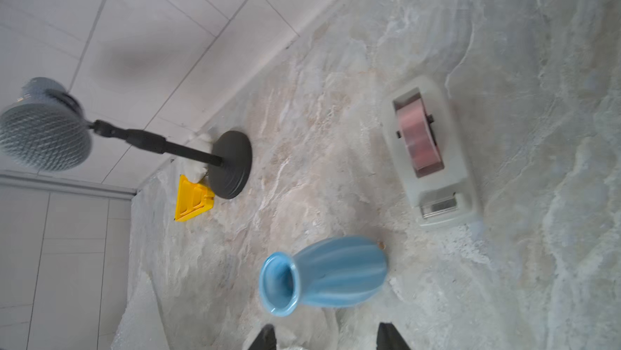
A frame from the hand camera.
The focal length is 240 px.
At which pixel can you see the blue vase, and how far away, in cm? x=328, y=271, 18 cm
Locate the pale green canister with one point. no pale green canister visible
